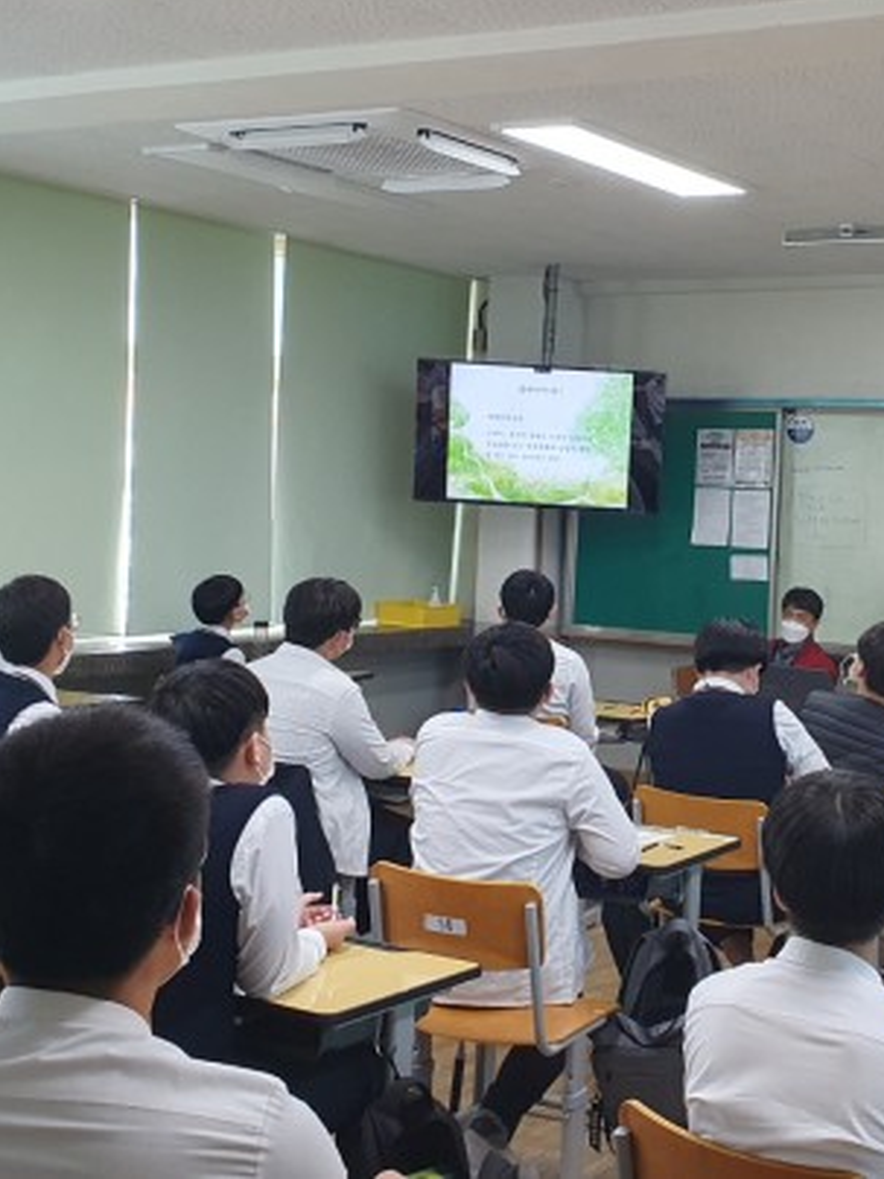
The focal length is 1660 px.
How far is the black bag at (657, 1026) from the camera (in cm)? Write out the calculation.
Endpoints: (664, 921), (614, 1128)
True size ~ 38.4 cm
Apparent size = sqrt((664 - 614)**2 + (1128 - 921)**2) = 213 px
Depth = focal length * true size / apparent size = 1660 * 38.4 / 213 = 299.3 cm
